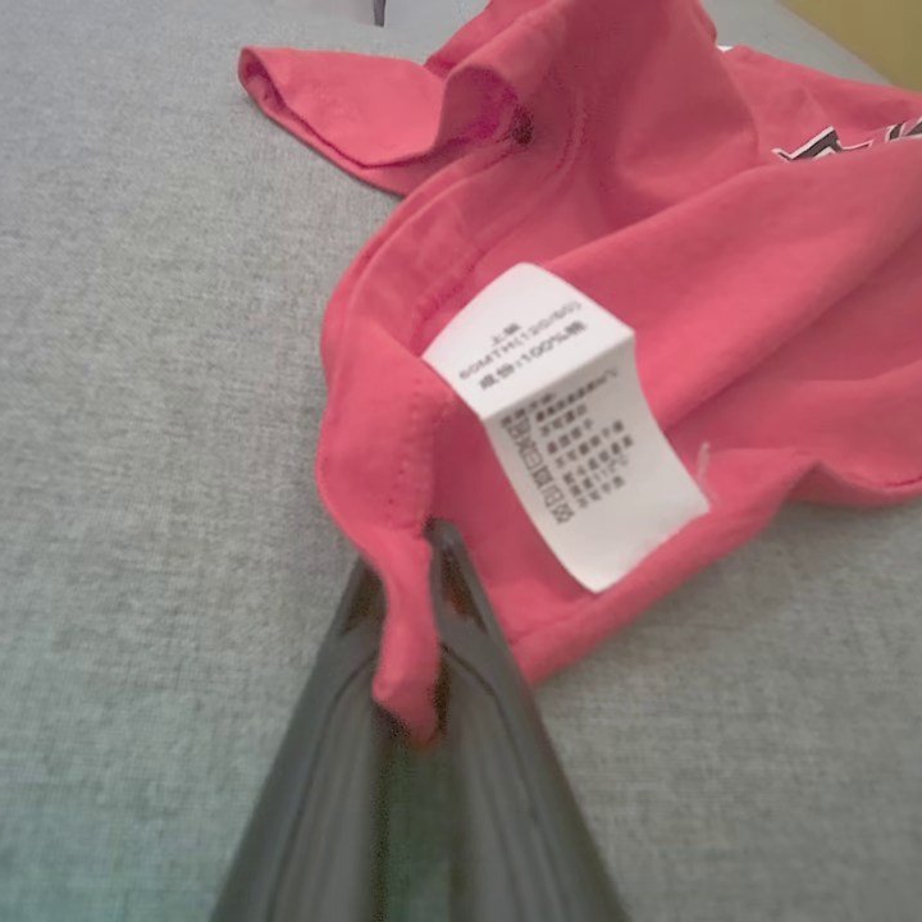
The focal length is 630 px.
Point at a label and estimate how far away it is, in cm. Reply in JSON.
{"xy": [564, 423], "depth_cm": 9.6}
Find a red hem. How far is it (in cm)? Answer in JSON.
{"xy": [412, 602], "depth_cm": 8.0}
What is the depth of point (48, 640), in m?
0.082
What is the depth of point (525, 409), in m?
0.095
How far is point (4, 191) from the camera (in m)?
0.131
